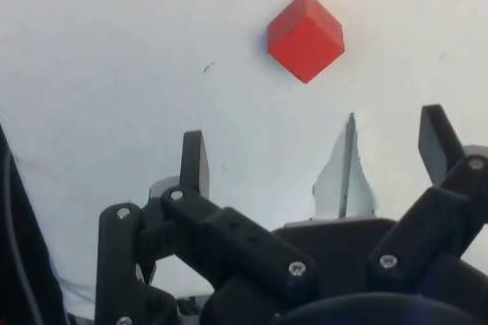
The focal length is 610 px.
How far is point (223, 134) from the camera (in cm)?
66.7
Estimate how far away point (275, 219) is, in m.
0.75
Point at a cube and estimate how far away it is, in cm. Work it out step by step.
Pixel: (305, 34)
Edge pixels: (280, 63), (330, 14)
Size in pixels = sqrt((330 - 280)^2 + (63 - 14)^2) = 70 px
Real size: about 6.4 cm
Depth = focal length * real size / size in pixels = 610 * 6.4 / 70 = 55.8 cm
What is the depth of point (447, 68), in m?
0.60
